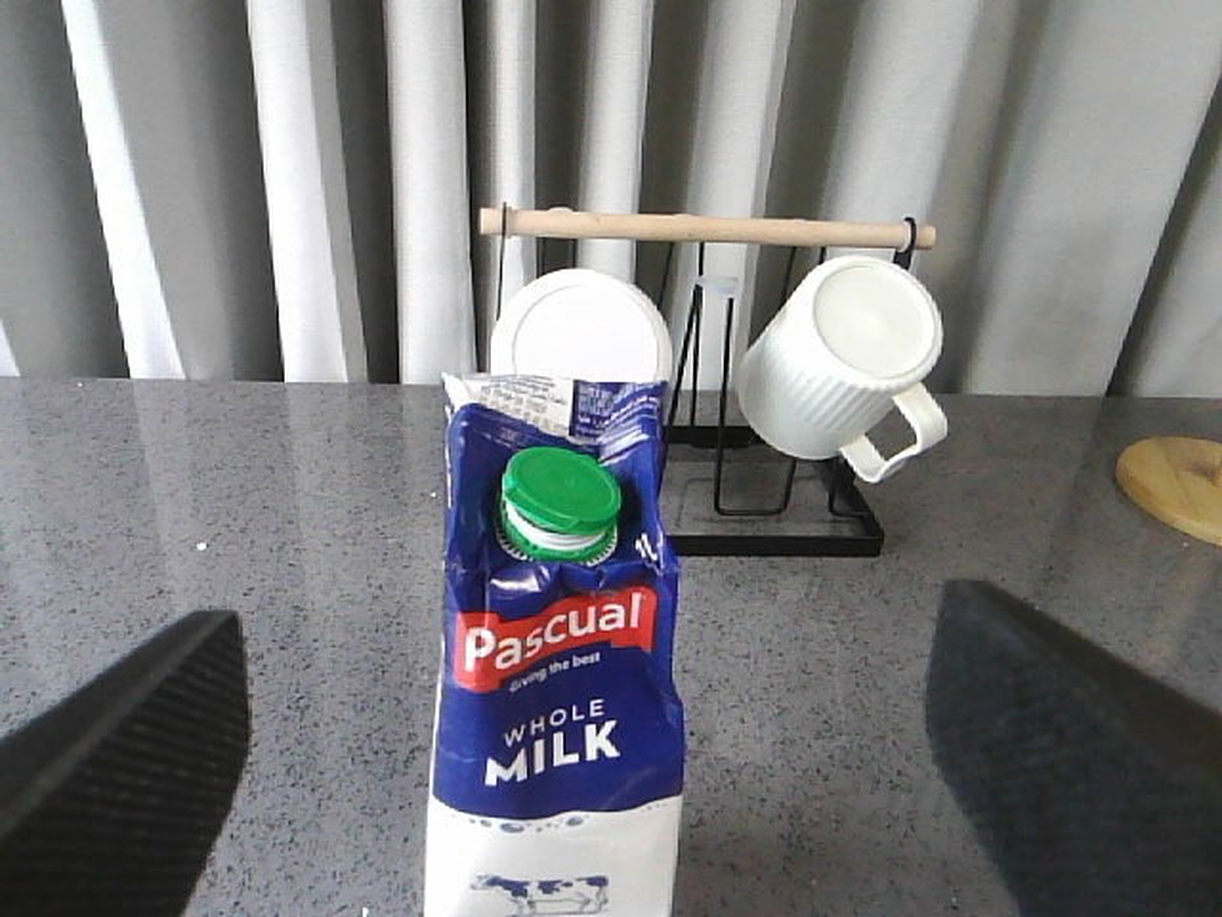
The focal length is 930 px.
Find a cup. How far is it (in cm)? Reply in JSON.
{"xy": [846, 354], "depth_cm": 44.7}
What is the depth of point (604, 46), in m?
0.572
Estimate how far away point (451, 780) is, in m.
0.237
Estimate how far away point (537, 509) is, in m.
0.219
